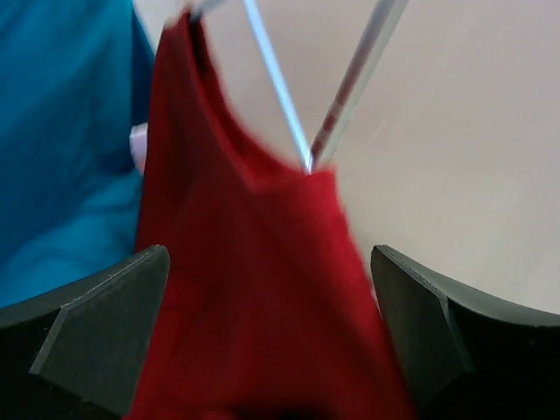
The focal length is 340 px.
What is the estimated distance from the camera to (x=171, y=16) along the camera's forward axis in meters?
0.57

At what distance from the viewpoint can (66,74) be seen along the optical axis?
0.858 ft

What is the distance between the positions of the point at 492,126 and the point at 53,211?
1.500 ft

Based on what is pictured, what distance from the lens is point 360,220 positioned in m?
0.55

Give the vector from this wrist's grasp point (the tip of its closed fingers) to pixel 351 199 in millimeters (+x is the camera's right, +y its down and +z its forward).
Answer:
(116, -39, 395)

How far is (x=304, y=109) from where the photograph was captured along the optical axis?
1.727 feet

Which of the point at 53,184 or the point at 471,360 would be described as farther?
the point at 53,184

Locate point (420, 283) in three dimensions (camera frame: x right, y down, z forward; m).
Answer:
(0.039, 0.020, 0.097)

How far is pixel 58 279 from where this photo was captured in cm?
31.2

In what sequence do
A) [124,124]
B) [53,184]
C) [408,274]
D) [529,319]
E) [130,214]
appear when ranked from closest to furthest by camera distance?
1. [529,319]
2. [408,274]
3. [53,184]
4. [124,124]
5. [130,214]

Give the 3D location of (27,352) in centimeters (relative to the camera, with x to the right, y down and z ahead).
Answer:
(-5.1, 2.8, 6.8)

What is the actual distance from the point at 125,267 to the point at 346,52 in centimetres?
41.6

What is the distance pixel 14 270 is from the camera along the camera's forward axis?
287mm

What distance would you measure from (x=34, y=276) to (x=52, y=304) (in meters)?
0.27

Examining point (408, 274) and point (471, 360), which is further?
point (408, 274)

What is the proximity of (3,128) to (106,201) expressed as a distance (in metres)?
0.18

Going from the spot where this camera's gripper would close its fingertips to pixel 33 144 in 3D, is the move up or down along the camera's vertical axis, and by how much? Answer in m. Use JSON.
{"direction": "up", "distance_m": 0.070}

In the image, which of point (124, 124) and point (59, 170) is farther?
point (124, 124)

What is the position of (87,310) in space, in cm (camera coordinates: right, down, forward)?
(-5.1, 2.5, 8.9)

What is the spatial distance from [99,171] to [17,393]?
1.154 ft

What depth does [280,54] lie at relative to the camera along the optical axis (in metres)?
0.50

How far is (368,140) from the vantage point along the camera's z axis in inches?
18.60

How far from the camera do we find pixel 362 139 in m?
0.48

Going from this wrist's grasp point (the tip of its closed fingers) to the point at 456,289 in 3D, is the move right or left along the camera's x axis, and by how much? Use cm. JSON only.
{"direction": "right", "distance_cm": 5.3}

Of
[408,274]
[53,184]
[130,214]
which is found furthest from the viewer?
[130,214]

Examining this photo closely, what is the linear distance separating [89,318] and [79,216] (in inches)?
12.64

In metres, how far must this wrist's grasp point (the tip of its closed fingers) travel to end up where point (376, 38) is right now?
0.17
